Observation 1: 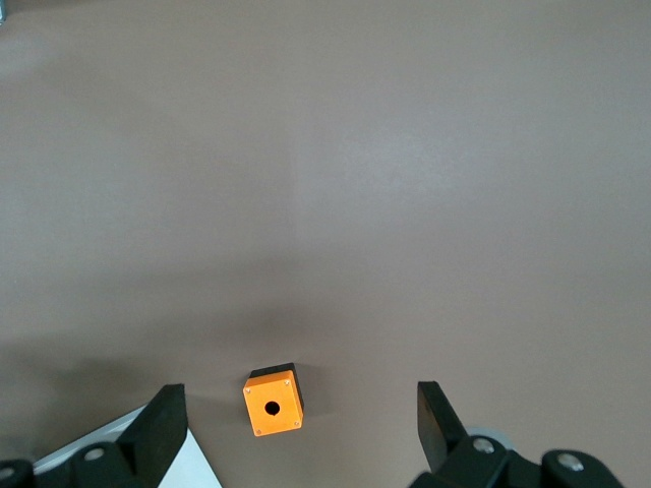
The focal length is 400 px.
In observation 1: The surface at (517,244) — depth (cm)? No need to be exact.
61

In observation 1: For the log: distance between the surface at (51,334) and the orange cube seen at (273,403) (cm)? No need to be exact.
39

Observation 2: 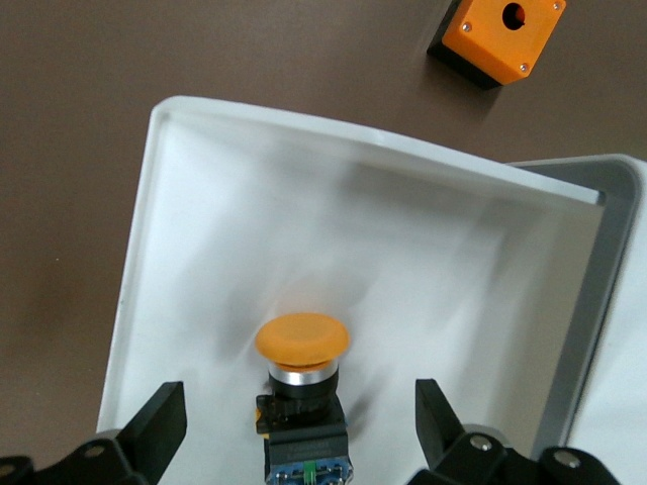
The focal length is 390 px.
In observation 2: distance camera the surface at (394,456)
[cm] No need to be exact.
20

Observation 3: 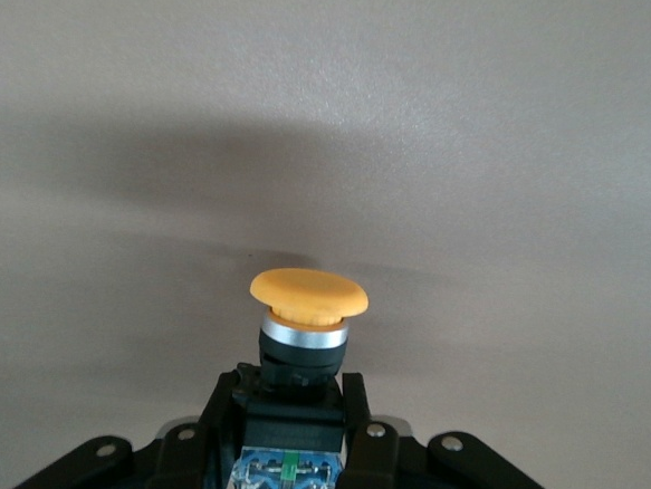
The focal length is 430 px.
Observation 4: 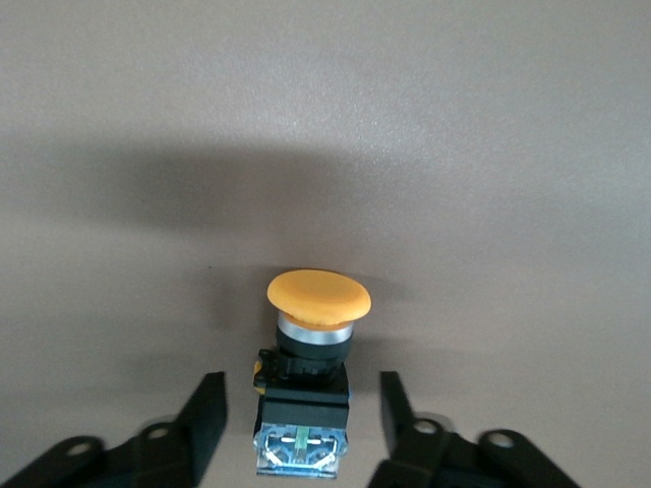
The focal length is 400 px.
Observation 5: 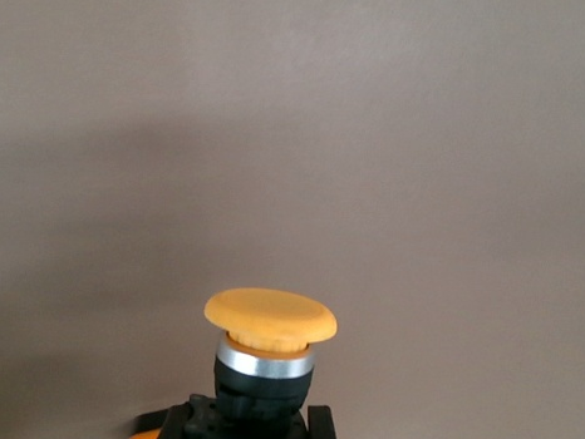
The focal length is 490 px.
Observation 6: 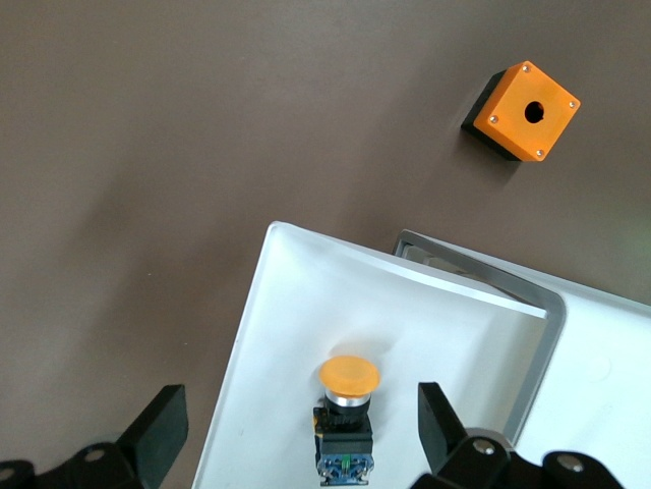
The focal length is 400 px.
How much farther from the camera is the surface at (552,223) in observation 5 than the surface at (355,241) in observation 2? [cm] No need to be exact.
29

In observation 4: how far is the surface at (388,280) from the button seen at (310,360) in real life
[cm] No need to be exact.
5

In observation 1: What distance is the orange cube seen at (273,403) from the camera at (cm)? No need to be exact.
58

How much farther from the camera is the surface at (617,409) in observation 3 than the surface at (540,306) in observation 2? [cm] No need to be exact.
6

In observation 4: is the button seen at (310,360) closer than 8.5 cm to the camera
No.

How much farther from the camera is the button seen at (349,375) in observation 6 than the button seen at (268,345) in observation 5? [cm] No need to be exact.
11

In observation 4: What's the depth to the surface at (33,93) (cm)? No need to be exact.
14

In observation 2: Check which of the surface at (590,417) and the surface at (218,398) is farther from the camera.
surface at (218,398)

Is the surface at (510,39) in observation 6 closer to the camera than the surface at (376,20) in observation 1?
Yes.

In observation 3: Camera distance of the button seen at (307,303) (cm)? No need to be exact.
14

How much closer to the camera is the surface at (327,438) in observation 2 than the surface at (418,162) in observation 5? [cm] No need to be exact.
28

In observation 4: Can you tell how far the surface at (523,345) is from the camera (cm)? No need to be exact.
18

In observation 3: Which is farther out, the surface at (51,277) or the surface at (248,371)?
surface at (51,277)

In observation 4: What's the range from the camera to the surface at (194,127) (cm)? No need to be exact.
15

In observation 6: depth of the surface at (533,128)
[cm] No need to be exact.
41

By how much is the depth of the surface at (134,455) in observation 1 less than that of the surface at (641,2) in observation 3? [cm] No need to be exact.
6

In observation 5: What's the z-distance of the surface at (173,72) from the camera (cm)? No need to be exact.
40

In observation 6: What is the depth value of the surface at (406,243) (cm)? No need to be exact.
46

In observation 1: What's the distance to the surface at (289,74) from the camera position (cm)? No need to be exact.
58

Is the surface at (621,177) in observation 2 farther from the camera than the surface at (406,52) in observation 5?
No.

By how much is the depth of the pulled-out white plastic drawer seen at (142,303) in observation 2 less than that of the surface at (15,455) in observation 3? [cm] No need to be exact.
4

